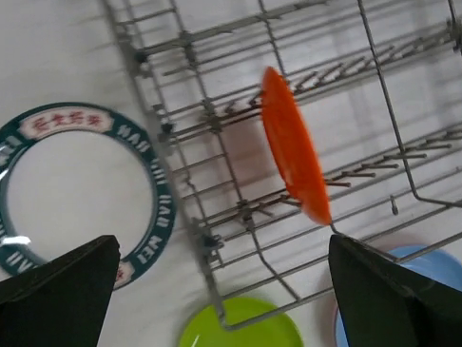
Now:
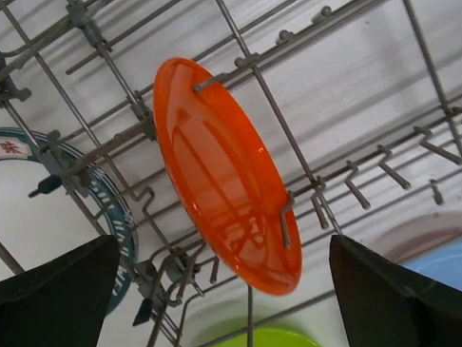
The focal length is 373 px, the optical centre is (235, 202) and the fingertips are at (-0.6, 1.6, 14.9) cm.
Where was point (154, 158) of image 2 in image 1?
[211, 146]
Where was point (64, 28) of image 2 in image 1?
[172, 45]
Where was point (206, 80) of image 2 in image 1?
[284, 91]
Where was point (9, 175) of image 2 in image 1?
[81, 144]
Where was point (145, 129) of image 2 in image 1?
[213, 123]
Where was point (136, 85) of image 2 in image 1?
[209, 94]
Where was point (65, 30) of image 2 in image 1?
[172, 47]
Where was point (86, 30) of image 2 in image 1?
[187, 50]
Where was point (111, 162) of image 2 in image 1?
[178, 144]
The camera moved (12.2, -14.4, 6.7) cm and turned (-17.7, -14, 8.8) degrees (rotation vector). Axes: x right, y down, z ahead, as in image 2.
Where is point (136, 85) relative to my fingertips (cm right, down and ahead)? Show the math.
In image 1: (209, 94)
Lens distortion: small
Without the rotation = (209, 94) rotated by (17.7, 14, -8.8) degrees = (275, -51)
Parallax in x = 275 − 136 = 139 px
Pixels from centre = 275 − 235 = 40 px
Depth = (focal length × move right − pixels from centre × move ahead) ÷ parallax = (373 × 12.2 − 40 × 6.7) ÷ 139 = (4550.6 − 268) ÷ 139 = 4282.6 ÷ 139 = 30.8 cm
Right of the camera = (x − centre x) × depth ÷ focal length = (136 − 235) × 30.8 ÷ 373 = -8.2 cm
Down from the camera = (y − centre y) × depth ÷ focal length = (85 − 202) × 30.8 ÷ 373 = -9.7 cm
Offset = (right, down, depth) − fingertips = (-8.2, -9.7, 30.8) − (-0.6, 1.6, 14.9) = (-7.6, -11.3, 15.9) cm
Between the fingers? no
